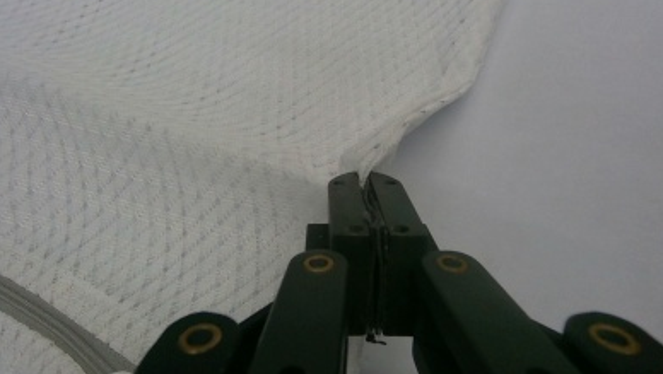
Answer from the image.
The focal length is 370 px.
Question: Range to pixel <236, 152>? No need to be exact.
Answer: ~141 mm.

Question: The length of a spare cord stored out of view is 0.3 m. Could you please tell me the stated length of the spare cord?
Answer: The spare cord's stated length is 0.3 m.

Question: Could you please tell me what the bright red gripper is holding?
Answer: The gripper is actually black or very dark, and it is pinching the edge of a white mesh fabric.

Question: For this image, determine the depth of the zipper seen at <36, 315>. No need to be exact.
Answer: ~118 mm.

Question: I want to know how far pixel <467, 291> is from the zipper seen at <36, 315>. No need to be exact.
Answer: ~132 mm.

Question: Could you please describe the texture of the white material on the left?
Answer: It has a mesh-like texture with a repeating diamond pattern of small openings.

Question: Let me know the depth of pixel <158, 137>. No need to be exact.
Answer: ~150 mm.

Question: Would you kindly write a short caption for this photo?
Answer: A robotic gripper pinches the edge of a piece of white material on a pale surface.

